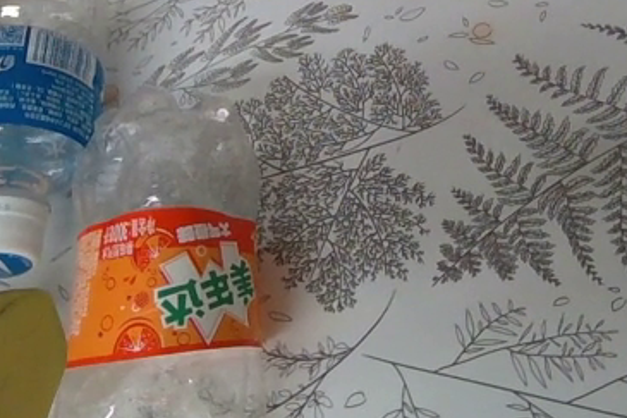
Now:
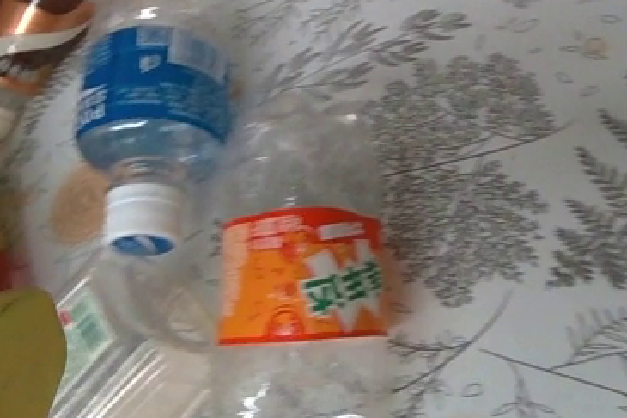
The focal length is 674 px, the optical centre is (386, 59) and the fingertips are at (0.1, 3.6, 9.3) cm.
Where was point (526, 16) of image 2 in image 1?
[414, 4]
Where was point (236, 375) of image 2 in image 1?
[81, 401]
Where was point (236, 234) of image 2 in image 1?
[88, 243]
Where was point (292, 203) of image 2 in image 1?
[150, 205]
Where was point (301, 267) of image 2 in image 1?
[155, 274]
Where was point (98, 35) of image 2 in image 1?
out of view
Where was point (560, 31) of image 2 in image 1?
[448, 18]
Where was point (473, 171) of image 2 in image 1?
[358, 166]
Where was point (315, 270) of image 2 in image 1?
[171, 277]
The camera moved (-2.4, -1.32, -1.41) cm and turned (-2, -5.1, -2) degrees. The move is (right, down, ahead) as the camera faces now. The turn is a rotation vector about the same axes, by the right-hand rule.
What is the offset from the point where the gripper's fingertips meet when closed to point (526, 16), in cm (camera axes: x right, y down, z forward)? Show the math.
Same point in image 1: (414, 4)
Lens distortion: small
Corrected for the turn = (414, 4) rotated by (2, 5.1, 2) degrees = (477, -18)
Disparity in x = 477 - 526 = -49 px
Pixels from centre = 477 - 386 = 91 px
Depth = (focal length × move right - pixels from centre × move ahead) / disparity = (674 × (-2.4) - 91 × (-1.41)) / (-49) = (-1617.6 - (-128.31)) / (-49) = -1489.29 / (-49) = 30.4 cm
Right of the camera = (x - centre x) × depth / focal length = (526 - 386) × 30.4 / 674 = 6.3 cm
Down from the camera = (y - centre y) × depth / focal length = (16 - 59) × 30.4 / 674 = -1.9 cm
Offset = (right, down, depth) - fingertips = (6.3, -1.9, 30.4) - (0.1, 3.6, 9.3) = (6.2, -5.5, 21.1) cm
Between the fingers? no
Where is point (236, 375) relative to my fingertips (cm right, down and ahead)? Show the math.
Same point in image 1: (81, 401)
Lens distortion: small
Corrected for the turn = (81, 401) rotated by (2, 5.1, 2) degrees = (144, 351)
Disparity in x = 144 - 236 = -92 px
Pixels from centre = 144 - 386 = -242 px
Depth = (focal length × move right - pixels from centre × move ahead) / disparity = (674 × (-2.4) - (-242) × (-1.41)) / (-92) = (-1617.6 - 341.22) / (-92) = -1958.82 / (-92) = 21.3 cm
Right of the camera = (x - centre x) × depth / focal length = (236 - 386) × 21.3 / 674 = -4.7 cm
Down from the camera = (y - centre y) × depth / focal length = (375 - 59) × 21.3 / 674 = 10.0 cm
Offset = (right, down, depth) - fingertips = (-4.7, 10.0, 21.3) - (0.1, 3.6, 9.3) = (-4.8, 6.4, 12.0) cm
Between the fingers? no
